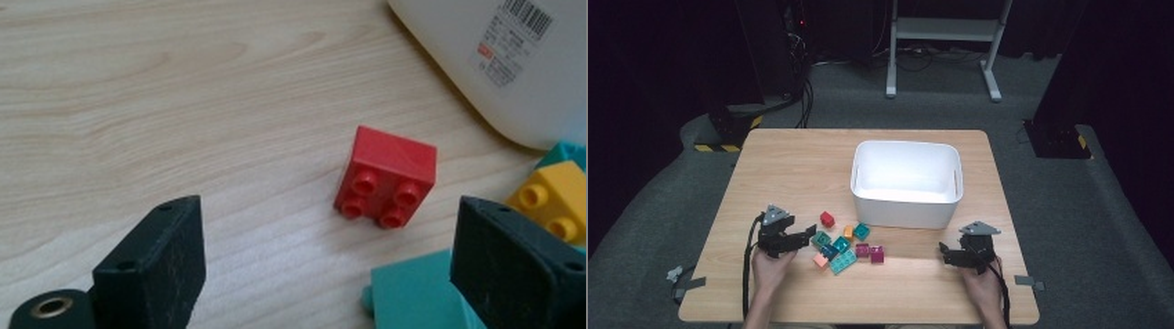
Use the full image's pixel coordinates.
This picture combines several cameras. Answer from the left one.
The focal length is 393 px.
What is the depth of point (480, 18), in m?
0.183
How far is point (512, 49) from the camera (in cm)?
17.1
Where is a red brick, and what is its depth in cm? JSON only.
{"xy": [387, 176], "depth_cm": 14.3}
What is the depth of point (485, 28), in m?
0.181
